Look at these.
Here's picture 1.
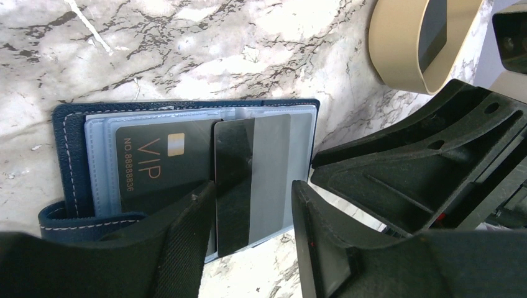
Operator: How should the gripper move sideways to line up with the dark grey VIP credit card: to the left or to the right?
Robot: Left
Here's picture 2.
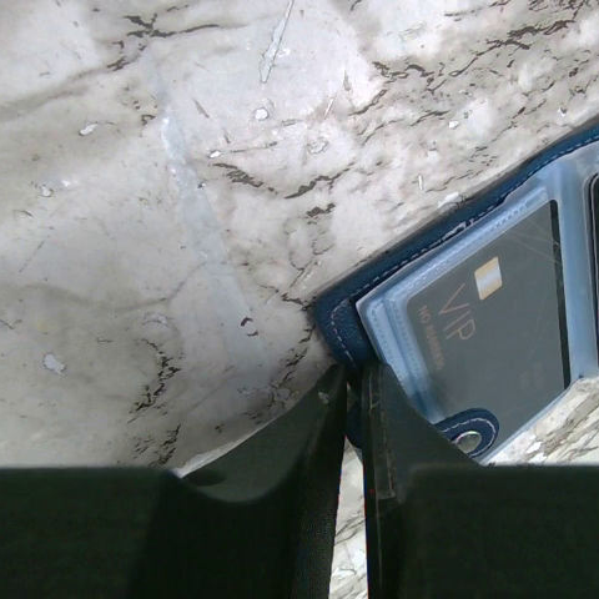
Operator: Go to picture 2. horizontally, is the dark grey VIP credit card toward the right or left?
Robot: Right
